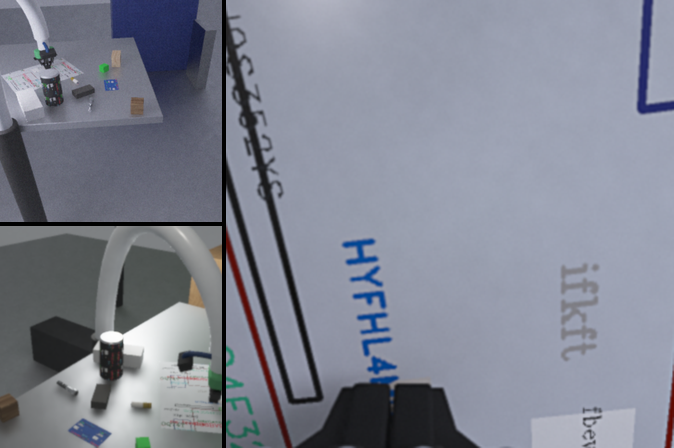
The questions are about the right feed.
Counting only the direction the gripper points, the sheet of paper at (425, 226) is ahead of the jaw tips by 0.009 metres.
